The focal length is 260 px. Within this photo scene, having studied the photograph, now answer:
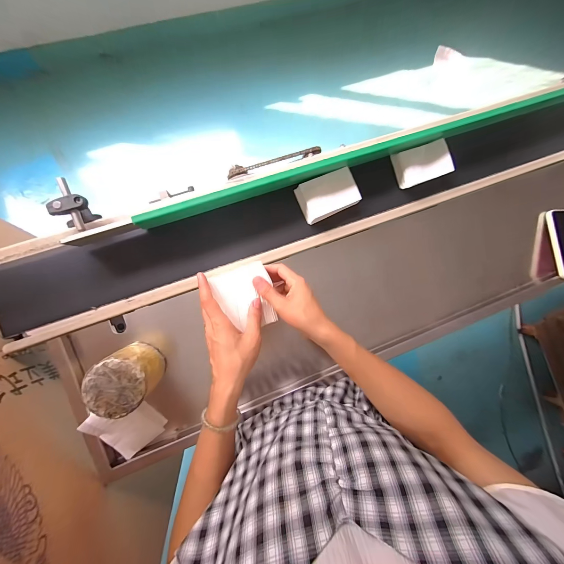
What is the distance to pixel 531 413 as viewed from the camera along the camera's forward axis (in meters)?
1.62

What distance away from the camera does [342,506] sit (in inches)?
8.91

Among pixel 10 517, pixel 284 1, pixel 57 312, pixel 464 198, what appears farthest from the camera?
pixel 284 1

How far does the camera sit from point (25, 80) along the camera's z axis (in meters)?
1.22

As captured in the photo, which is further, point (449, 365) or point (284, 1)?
point (449, 365)

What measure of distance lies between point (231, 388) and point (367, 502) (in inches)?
7.47

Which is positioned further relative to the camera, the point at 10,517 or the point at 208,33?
the point at 208,33

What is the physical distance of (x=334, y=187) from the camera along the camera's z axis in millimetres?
485

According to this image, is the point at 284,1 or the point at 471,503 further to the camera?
the point at 284,1

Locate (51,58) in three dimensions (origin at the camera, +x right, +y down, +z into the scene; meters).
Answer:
(-1.096, -1.066, 1.236)

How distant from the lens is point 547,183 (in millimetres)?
583

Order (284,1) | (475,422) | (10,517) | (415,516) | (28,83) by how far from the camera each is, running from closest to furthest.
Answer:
(415,516) → (10,517) → (28,83) → (284,1) → (475,422)

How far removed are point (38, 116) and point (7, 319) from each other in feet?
4.55

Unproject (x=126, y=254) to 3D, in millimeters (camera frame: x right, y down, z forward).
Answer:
(-273, -49, 465)

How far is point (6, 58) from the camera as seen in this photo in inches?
46.29

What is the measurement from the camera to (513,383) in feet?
5.38

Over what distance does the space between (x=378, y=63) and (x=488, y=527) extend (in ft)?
9.21

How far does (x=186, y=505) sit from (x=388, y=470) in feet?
0.84

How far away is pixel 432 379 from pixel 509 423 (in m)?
0.61

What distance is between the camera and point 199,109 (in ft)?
5.15

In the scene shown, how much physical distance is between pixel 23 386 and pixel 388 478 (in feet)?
1.77

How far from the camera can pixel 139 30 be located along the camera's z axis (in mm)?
1282

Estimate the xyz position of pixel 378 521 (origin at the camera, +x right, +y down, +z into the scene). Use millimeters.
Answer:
(74, 184, 209)
